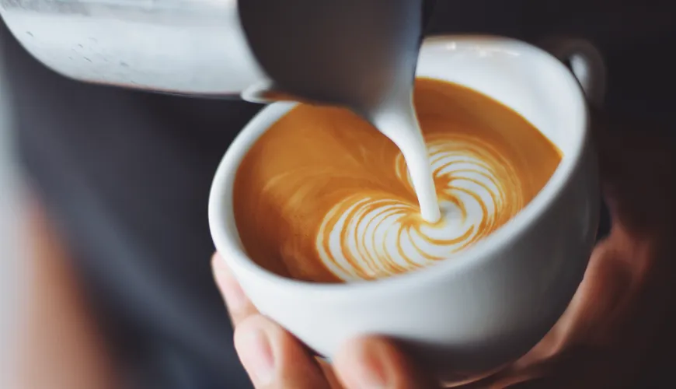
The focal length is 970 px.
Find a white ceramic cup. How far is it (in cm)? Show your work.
Location: (489, 272)
Edges: (308, 344), (601, 98)
Size in pixels = √((601 − 308)² + (344 − 98)²) = 383 px
Real size ≈ 9.9 cm
Distance from the camera = focal length × real size / size in pixels = 970 × 9.9 / 383 = 25.1 cm
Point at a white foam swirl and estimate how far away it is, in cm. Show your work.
Location: (402, 224)
Edges: (322, 261), (513, 171)
Size in pixels = √((513 − 322)² + (261 − 171)²) = 211 px
Real size ≈ 6.7 cm
Distance from the camera = focal length × real size / size in pixels = 970 × 6.7 / 211 = 30.8 cm
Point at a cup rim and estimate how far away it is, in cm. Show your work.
Location: (423, 274)
Edges: (214, 236), (581, 152)
Size in pixels = √((581 − 214)² + (236 − 152)²) = 376 px
Real size ≈ 9.7 cm
Distance from the camera = focal length × real size / size in pixels = 970 × 9.7 / 376 = 25.0 cm
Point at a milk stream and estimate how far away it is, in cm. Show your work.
Location: (412, 153)
Edges: (393, 108), (438, 220)
Size in pixels = √((438 − 393)² + (220 − 108)²) = 121 px
Real size ≈ 3.5 cm
Distance from the camera = focal length × real size / size in pixels = 970 × 3.5 / 121 = 28.1 cm
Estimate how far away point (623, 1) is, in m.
0.32
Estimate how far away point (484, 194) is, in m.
0.31
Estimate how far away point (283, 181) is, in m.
0.32
